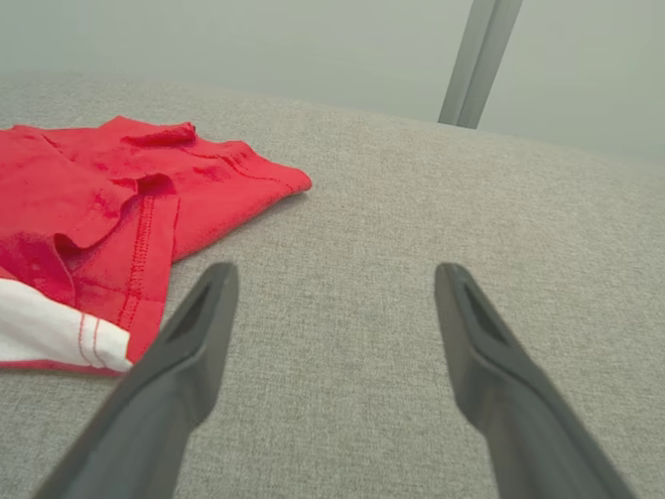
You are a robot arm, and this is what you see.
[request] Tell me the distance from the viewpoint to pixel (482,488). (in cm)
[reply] approx. 19.0 cm
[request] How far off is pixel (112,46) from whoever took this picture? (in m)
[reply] approx. 0.747 m
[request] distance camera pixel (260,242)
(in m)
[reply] approx. 0.273 m
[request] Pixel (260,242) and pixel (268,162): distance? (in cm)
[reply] approx. 6.7 cm
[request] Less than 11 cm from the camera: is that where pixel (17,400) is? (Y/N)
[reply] N
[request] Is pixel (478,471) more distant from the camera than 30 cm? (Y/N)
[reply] N
